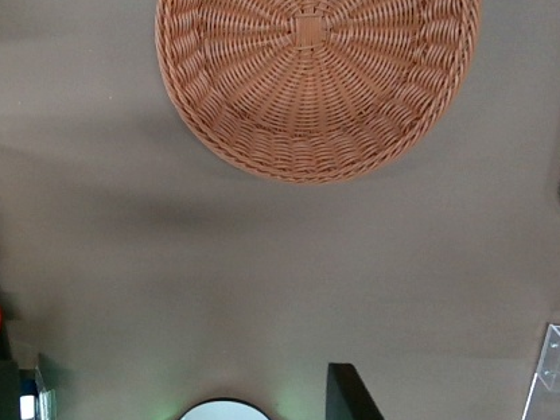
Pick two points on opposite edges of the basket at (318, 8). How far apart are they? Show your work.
True size ≈ 29.0 cm
Edges: (156, 28), (477, 28)
Size in the image = 477 - 156 = 321 px
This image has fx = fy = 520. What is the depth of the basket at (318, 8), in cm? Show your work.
Distance from the camera = focal length * true size / size in the image = 520 * 29.0 / 321 = 47.0 cm
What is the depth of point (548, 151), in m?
0.556
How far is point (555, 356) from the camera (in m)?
0.647
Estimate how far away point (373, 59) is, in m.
0.521
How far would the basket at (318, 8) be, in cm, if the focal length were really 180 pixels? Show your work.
Distance from the camera = focal length * true size / size in the image = 180 * 29.0 / 321 = 16.3 cm
